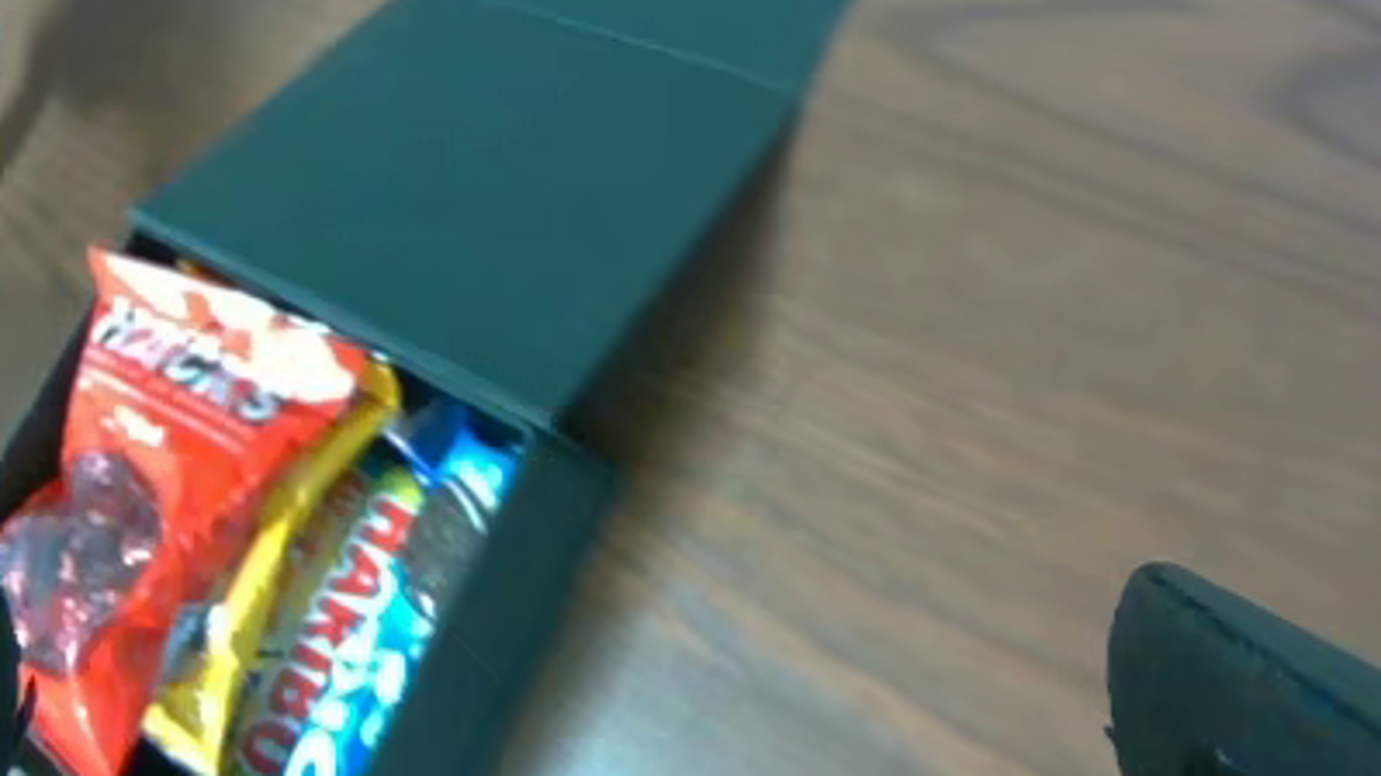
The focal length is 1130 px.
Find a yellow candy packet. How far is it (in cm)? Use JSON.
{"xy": [223, 632], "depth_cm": 39.0}
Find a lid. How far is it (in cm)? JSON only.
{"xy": [468, 195], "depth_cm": 42.3}
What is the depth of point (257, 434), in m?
0.386
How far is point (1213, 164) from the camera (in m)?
0.383
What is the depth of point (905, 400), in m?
0.390
